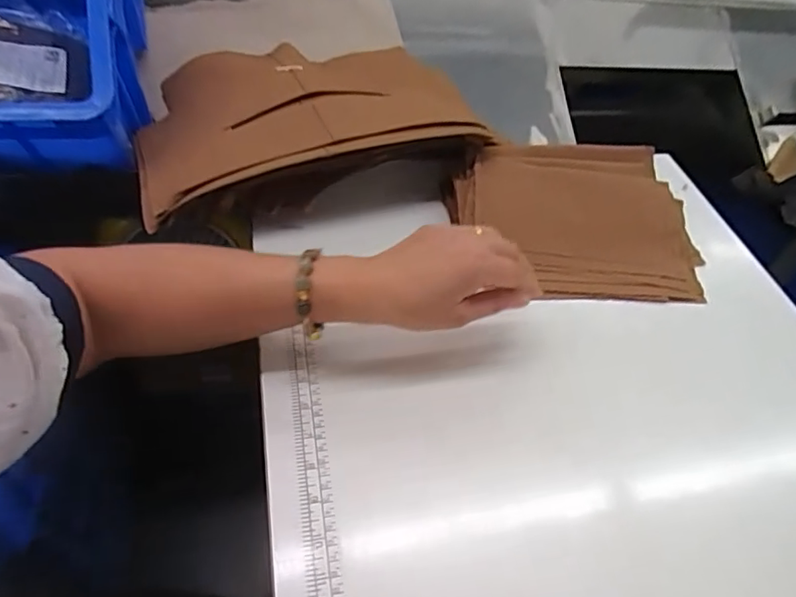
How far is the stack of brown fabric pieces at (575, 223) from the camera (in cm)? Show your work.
Edge pixels: (449, 214), (685, 222)
Physical size: about 24.3 cm
Size in pixels = sqrt((685 - 449)^2 + (222 - 214)^2) = 236 px
Focal length: about 520 px
Depth = focal length * physical size / size in pixels = 520 * 24.3 / 236 = 53.5 cm
